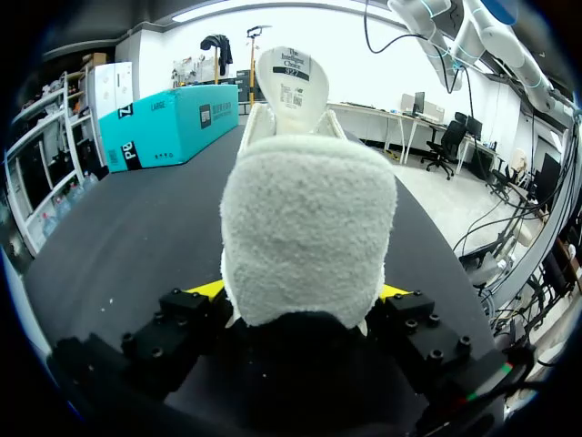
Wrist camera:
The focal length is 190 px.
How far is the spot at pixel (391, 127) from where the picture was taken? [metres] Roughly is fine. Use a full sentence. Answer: The distance from the camera to the spot at pixel (391, 127) is 2.8 metres.
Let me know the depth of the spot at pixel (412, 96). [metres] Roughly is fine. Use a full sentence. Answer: Looking through the camera, the spot at pixel (412, 96) is about 2.4 metres away.
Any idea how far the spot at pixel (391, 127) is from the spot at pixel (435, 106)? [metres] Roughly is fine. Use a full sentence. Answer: The straight-line distance between the spot at pixel (391, 127) and the spot at pixel (435, 106) is 1.0 metres.
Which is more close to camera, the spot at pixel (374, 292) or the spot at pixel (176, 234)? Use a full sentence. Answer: Checking the spot at pixel (374, 292) against the spot at pixel (176, 234), the one with less depth is the spot at pixel (374, 292).
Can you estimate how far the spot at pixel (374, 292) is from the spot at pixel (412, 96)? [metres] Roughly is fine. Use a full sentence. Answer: The spot at pixel (412, 96) and the spot at pixel (374, 292) are 3.7 metres apart.
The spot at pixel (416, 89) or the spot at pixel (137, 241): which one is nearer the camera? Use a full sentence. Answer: In the depth comparison of the spot at pixel (416, 89) and the spot at pixel (137, 241), the closer one is the spot at pixel (137, 241).
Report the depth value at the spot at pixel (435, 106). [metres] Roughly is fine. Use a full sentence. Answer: Measured from the camera, the spot at pixel (435, 106) is 2.3 metres away.
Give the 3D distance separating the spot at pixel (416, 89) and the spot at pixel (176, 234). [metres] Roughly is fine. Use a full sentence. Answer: As the crow flies, the spot at pixel (416, 89) to the spot at pixel (176, 234) is 3.8 metres.
